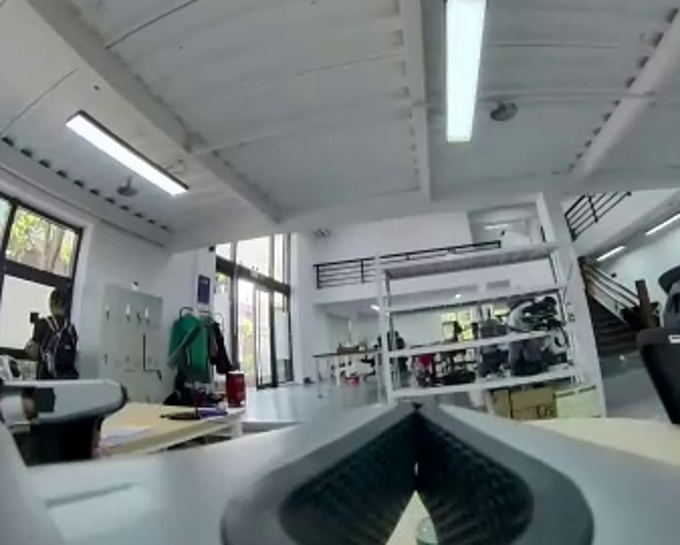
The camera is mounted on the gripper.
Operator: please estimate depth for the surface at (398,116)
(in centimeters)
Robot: Depth: 226.5 cm.
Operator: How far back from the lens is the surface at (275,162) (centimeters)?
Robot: Estimated at 293.7 cm.
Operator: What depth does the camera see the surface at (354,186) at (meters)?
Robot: 3.422 m from the camera.
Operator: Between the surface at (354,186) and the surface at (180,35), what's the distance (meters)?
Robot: 2.262 m or so.
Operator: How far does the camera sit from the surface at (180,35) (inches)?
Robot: About 60.7 in.
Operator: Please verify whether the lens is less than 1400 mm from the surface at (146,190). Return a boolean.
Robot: False
